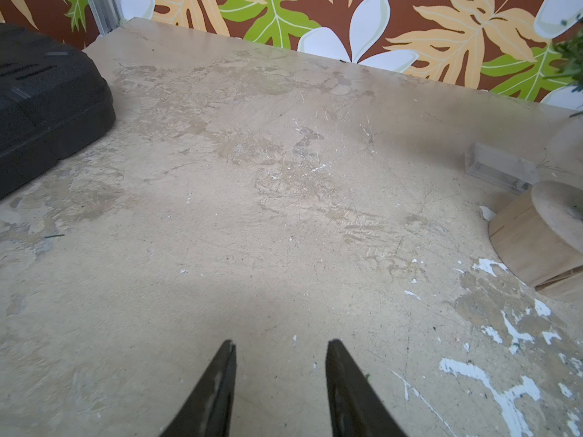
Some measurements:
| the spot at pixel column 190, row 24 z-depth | 46 centimetres |
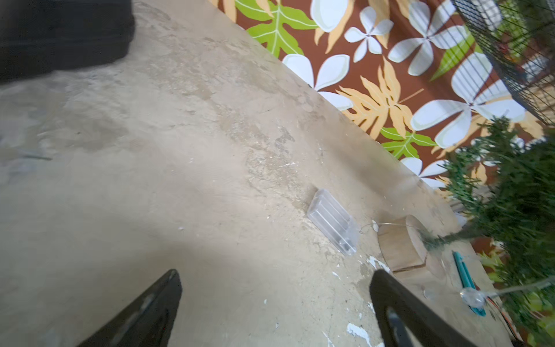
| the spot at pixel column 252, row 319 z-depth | 16 centimetres |
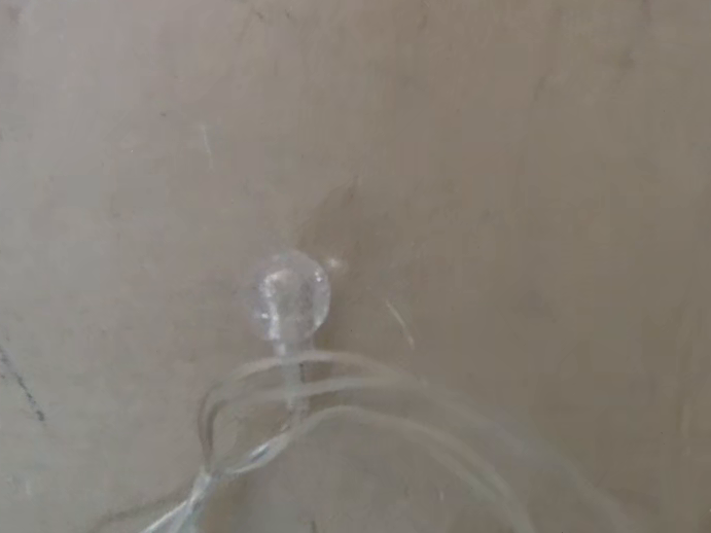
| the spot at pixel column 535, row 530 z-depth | 11 centimetres |
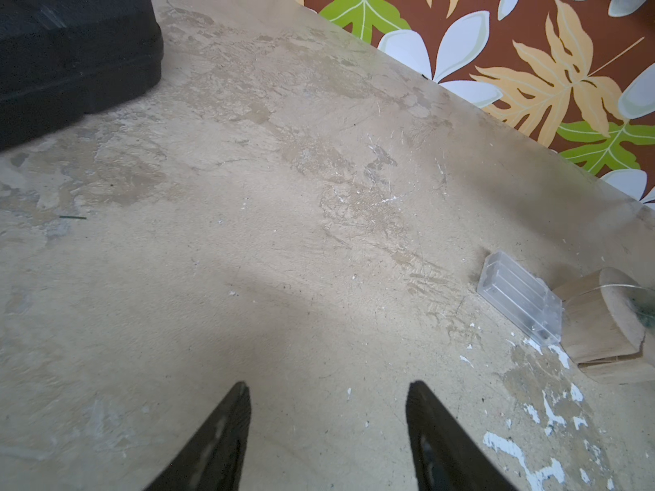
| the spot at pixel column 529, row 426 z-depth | 21 centimetres |
